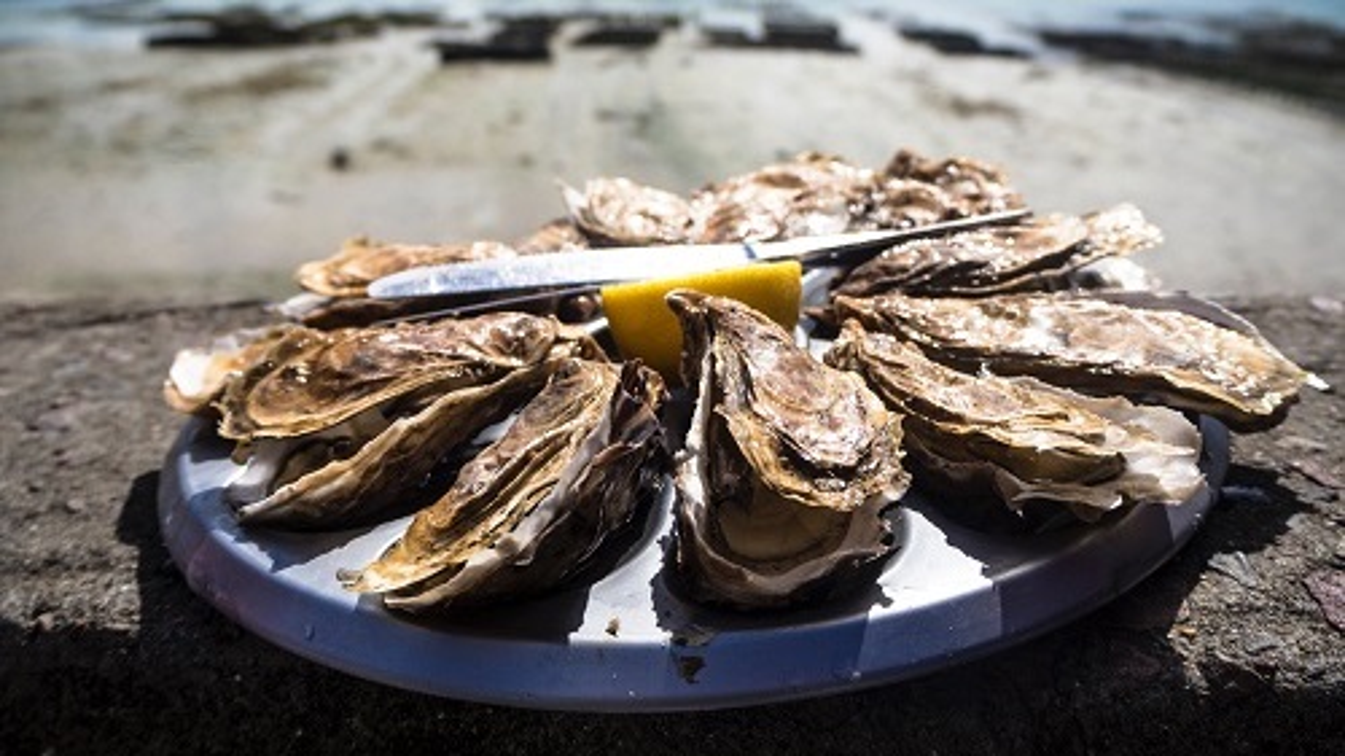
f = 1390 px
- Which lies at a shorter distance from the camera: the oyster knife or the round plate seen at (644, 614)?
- The round plate
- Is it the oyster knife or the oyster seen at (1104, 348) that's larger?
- The oyster knife
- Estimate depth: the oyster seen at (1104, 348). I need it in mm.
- 368 mm
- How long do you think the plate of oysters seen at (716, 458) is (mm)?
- 284 mm
